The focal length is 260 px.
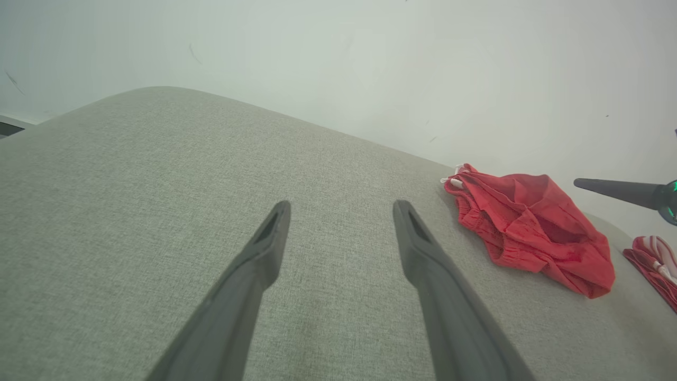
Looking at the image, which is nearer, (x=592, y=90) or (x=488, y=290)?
(x=488, y=290)

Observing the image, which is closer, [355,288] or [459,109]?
[355,288]

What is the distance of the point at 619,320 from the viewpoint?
0.879ft

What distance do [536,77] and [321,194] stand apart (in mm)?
603

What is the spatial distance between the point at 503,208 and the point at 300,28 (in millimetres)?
513

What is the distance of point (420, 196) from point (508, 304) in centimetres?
15.4

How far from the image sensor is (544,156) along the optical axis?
657 mm

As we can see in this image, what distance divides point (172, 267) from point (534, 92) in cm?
75.2

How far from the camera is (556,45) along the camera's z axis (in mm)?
520

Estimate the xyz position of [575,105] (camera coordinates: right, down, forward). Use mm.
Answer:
(561, -229, 586)

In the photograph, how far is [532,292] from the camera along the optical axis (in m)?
0.258

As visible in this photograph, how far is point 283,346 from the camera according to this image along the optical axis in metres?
0.164

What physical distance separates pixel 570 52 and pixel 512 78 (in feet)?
0.413

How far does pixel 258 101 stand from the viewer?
603 millimetres

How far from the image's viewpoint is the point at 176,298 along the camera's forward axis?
16.5 centimetres

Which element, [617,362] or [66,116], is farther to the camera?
[66,116]

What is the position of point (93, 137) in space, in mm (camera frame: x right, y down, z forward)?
(-264, -68, 262)

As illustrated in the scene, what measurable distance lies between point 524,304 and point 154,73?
2.620 feet

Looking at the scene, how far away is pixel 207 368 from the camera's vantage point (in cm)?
5.3

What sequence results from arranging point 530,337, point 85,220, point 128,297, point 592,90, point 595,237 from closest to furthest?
point 128,297
point 85,220
point 530,337
point 595,237
point 592,90

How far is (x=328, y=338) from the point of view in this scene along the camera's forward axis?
17.5 centimetres

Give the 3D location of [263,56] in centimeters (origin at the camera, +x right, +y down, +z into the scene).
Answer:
(-16.6, -31.6, 55.2)

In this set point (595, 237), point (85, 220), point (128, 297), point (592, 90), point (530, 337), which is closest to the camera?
point (128, 297)
